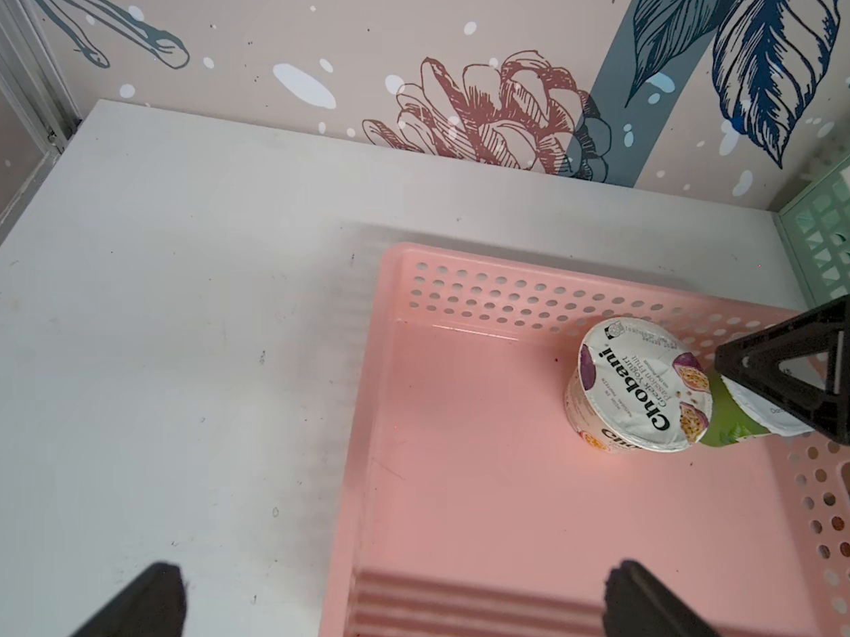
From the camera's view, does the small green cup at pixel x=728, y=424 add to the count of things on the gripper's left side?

no

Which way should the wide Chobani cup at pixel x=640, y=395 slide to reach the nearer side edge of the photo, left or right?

right

